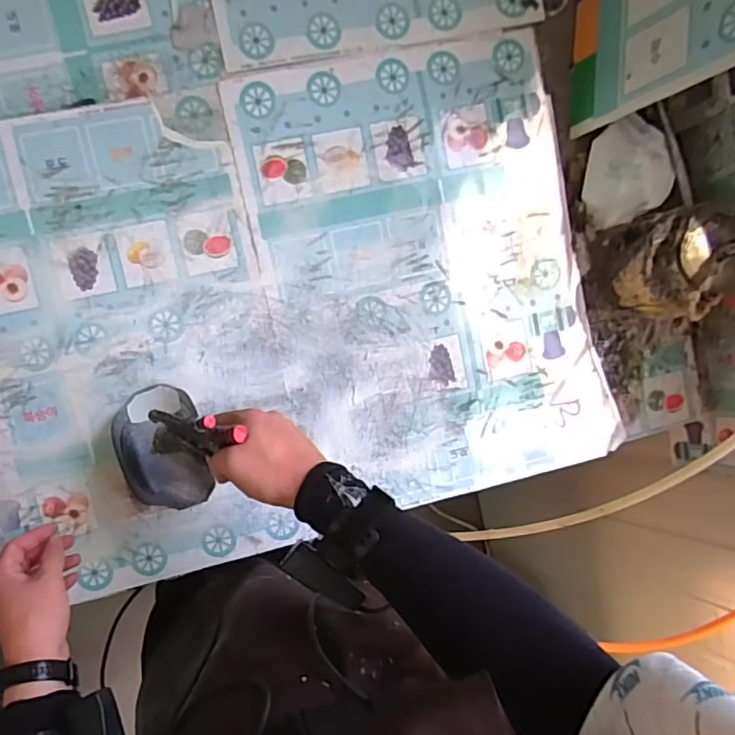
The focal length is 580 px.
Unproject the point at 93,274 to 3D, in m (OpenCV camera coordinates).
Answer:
(-0.311, -0.102, 0.634)

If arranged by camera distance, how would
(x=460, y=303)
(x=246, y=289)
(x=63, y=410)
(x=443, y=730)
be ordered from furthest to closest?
(x=460, y=303) → (x=246, y=289) → (x=63, y=410) → (x=443, y=730)

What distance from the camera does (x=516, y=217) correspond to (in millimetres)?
796

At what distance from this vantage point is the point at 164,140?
0.669 metres

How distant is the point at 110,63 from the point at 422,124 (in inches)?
14.32

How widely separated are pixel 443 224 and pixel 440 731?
603 millimetres

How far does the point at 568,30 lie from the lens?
0.831 metres

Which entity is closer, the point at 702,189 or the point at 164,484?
the point at 164,484

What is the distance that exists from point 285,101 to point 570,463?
56.3 cm

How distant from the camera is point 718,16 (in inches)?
27.56

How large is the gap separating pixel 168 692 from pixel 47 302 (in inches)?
18.05

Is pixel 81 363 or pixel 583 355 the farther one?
pixel 583 355

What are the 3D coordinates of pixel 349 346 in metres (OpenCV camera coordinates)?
(-0.028, -0.019, 0.716)

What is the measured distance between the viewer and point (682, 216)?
0.740 m

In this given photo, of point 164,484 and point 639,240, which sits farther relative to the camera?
point 639,240

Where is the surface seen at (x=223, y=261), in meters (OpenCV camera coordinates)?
(-0.172, -0.118, 0.679)

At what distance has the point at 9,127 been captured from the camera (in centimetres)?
61.9

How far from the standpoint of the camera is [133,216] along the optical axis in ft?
2.140

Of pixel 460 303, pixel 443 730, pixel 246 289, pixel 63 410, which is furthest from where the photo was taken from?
pixel 460 303

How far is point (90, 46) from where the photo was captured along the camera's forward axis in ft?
2.176

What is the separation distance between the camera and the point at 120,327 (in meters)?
0.638

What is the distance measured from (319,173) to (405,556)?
0.474 m

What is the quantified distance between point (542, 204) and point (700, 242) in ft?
0.588
